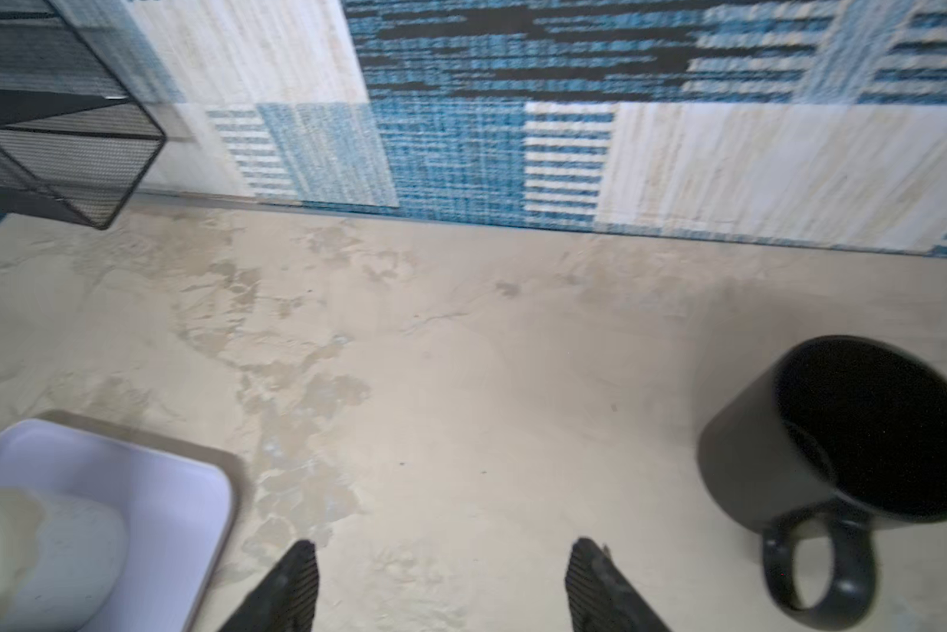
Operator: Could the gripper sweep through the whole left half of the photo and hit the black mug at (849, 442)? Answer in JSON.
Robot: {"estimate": "no"}
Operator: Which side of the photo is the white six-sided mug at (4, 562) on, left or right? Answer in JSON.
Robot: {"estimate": "left"}
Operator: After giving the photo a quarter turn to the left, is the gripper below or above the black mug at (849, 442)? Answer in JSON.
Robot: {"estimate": "below"}
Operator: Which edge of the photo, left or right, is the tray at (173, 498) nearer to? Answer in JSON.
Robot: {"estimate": "left"}
